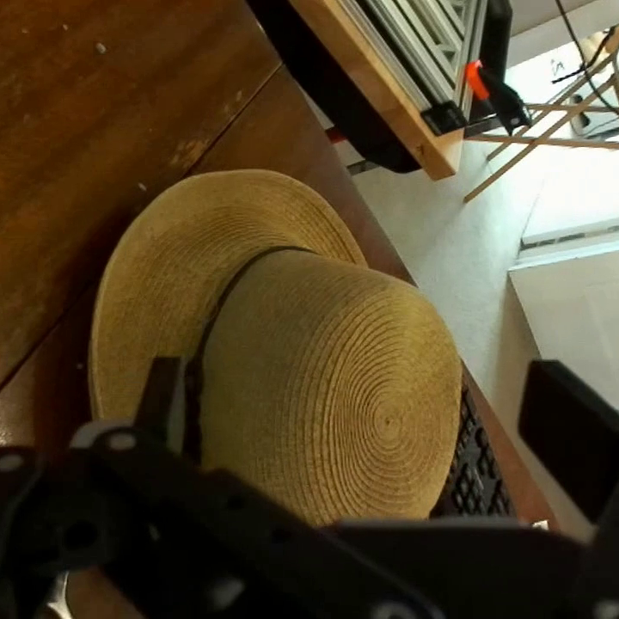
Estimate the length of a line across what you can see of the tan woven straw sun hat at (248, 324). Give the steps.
True size ~ 23.4 cm
Opposite edges: (111, 257), (456, 427)
Size in pixels = sqrt((456 - 111)**2 + (427 - 257)**2) = 385 px
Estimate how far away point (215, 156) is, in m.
0.448
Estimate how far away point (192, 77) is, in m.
0.444
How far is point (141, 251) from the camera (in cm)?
37.5
